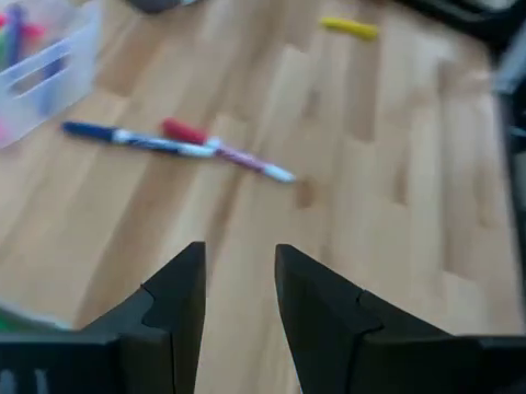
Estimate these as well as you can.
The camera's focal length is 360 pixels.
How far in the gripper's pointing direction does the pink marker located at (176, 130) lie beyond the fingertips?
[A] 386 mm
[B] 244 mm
B
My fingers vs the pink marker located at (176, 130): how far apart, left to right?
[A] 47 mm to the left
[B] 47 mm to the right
A
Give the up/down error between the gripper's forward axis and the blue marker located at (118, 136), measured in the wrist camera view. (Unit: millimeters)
1 mm up
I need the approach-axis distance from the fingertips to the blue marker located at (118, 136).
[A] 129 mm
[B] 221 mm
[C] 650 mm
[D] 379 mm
B
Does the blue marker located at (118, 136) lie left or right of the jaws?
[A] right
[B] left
B
